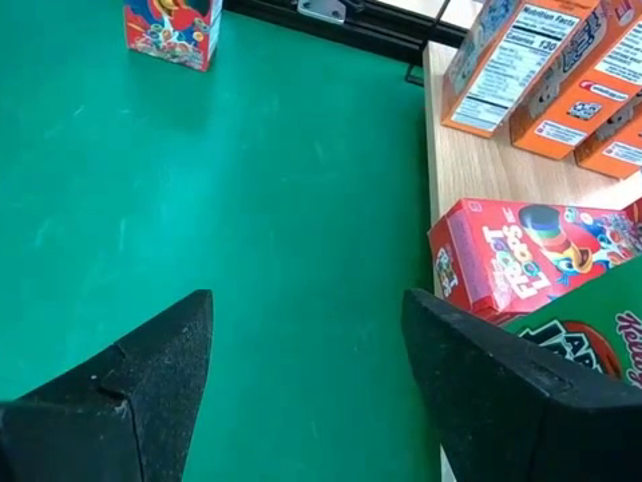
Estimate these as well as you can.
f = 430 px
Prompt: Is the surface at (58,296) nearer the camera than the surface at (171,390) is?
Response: No.

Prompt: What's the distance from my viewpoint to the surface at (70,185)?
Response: About 29 cm.

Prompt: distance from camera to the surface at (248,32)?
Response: About 43 cm.

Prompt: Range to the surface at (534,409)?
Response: About 6 cm.

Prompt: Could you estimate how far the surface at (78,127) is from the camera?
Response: About 31 cm.

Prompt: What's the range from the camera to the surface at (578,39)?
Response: About 33 cm.

